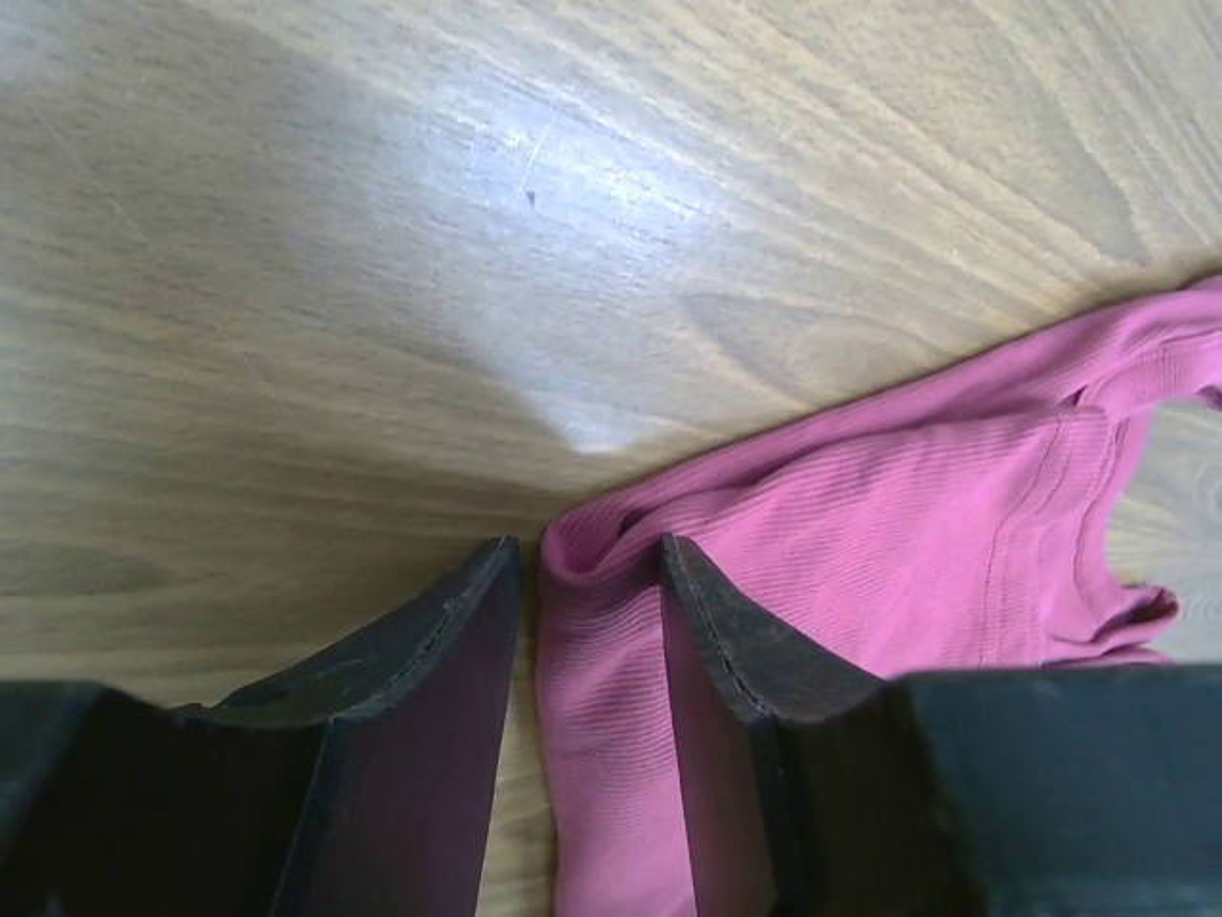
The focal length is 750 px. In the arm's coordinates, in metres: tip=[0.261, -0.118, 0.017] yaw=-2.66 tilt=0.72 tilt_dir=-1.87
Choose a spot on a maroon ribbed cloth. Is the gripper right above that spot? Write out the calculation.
Maroon ribbed cloth: pixel (919, 524)
Going straight down, the gripper lands at: (575, 540)
Offset right in the picture ≈ 0.094 m
Offset up in the picture ≈ -0.016 m (as if seen from straight overhead; perspective puts the point's pixel above the landing spot)
Picture right, in the arm's axes = (cos(yaw), sin(yaw)) = (cos(-2.66), sin(-2.66)) = (-0.886, -0.463)
Picture up, in the arm's axes = (-sin(yaw), cos(yaw)) = (0.463, -0.886)
Move = offset right · picture right + offset up · picture up = 0.094 · (-0.886, -0.463) + (-0.016) · (0.463, -0.886) = (-0.091, -0.029) m
New position = tip + move = (0.261, -0.118) + (-0.091, -0.029) = (0.170, -0.147) m
Distance to move = √((-0.091)² + (-0.029)²) = 0.096 m
Lined up (within 0.02 m)? 0.096 ≥ 0.02, so no
